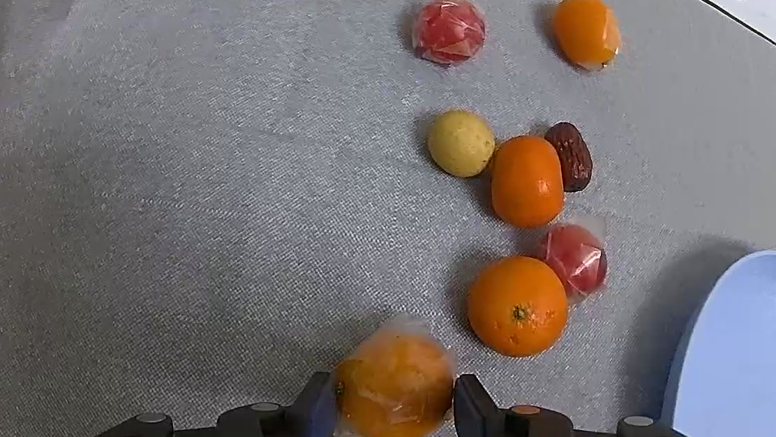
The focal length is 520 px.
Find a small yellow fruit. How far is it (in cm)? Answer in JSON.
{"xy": [458, 141], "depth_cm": 19.8}
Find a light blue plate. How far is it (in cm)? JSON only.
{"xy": [761, 384], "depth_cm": 23.5}
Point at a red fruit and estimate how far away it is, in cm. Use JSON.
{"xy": [447, 34], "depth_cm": 20.9}
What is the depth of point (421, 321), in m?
0.196
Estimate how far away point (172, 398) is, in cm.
16.4
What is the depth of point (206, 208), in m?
0.183
